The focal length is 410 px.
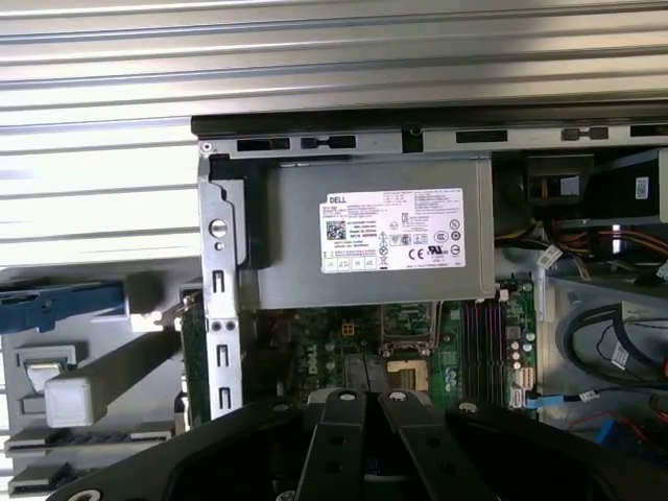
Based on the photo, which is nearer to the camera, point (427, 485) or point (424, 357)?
point (427, 485)

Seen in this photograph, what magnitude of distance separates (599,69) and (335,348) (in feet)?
1.142

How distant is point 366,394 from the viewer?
0.128 metres

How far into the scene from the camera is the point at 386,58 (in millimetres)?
369

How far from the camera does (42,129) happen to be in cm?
37.2

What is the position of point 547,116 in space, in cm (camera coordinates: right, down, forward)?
(10.9, -7.1, 21.0)

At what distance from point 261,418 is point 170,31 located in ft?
1.250

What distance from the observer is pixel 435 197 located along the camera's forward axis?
22.2 centimetres

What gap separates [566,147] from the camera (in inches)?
8.40

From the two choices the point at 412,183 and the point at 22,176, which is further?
the point at 22,176

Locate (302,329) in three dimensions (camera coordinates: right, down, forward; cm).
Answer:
(-2.9, 6.6, 36.7)

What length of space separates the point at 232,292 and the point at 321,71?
248 millimetres

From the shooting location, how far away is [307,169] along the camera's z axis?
0.221 meters

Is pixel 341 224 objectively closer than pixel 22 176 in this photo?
Yes

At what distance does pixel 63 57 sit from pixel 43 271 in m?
0.195

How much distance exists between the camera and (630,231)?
0.349 m

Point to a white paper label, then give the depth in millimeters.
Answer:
[391,231], 223 millimeters

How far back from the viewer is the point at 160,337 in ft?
1.186
